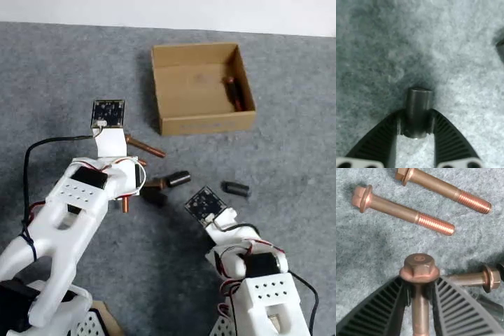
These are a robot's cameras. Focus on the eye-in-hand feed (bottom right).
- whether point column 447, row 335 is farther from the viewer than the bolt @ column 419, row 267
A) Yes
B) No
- B
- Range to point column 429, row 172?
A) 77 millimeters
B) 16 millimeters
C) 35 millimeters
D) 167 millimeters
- D
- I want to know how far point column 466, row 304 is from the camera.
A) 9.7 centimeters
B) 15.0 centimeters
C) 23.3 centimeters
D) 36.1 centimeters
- A
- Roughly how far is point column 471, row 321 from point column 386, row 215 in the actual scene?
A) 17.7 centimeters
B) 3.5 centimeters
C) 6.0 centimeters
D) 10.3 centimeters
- D
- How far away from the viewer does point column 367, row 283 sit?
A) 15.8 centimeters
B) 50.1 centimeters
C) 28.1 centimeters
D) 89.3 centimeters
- A
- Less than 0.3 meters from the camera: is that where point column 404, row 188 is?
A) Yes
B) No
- A
